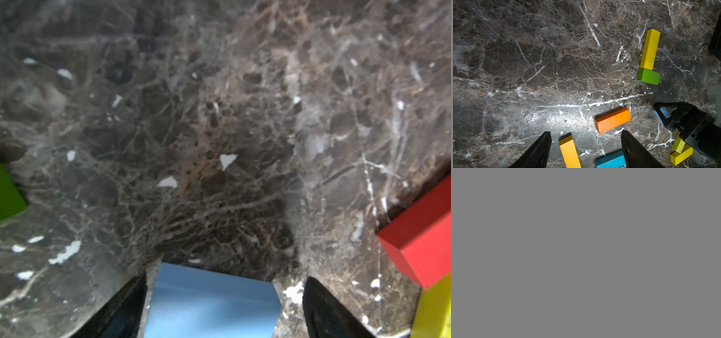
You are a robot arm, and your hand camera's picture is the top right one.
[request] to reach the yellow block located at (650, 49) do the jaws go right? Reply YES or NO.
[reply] YES
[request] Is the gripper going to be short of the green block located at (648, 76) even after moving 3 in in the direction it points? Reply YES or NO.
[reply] YES
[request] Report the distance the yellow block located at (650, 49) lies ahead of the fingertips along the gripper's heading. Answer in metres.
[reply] Approx. 0.177 m
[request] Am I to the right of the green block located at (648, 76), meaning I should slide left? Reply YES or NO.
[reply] NO
